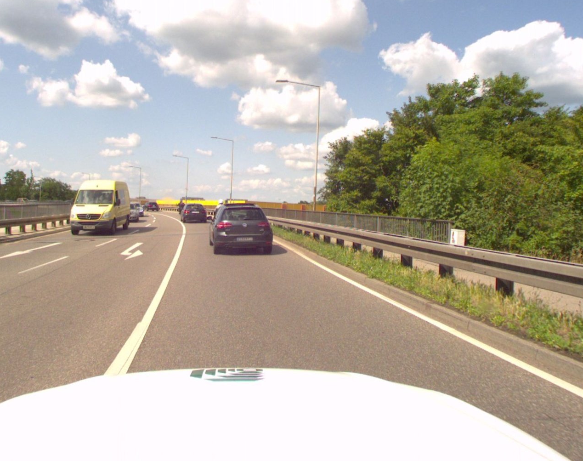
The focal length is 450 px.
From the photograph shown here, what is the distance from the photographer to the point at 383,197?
24826 mm

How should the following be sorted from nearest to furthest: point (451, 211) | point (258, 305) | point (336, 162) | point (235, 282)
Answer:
1. point (258, 305)
2. point (235, 282)
3. point (451, 211)
4. point (336, 162)

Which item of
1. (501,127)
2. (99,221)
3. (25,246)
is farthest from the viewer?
(501,127)

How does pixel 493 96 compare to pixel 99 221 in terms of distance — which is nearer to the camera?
pixel 99 221

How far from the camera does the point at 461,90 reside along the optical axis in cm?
2688

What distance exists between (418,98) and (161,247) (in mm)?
20284

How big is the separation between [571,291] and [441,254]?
2.30 metres

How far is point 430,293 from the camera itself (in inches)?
269

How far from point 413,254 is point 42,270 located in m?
7.69

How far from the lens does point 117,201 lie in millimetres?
20635

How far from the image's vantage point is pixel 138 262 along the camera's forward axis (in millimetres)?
10888

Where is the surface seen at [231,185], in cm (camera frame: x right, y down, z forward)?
(-722, -511, 5057)

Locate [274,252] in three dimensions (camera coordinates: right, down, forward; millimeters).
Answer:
(-580, 597, 12870)

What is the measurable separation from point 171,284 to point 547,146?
1618 centimetres

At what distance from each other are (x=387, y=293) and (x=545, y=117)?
72.6 feet

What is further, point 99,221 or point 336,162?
point 336,162

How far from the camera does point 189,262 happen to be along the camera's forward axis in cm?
1108

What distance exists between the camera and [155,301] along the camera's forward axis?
267 inches

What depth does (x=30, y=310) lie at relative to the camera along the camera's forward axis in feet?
19.2

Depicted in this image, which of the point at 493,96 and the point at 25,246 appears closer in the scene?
the point at 25,246

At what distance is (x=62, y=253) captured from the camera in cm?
1247

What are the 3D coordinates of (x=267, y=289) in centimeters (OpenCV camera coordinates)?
(-48, 99, 775)

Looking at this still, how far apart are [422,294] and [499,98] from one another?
2342 cm
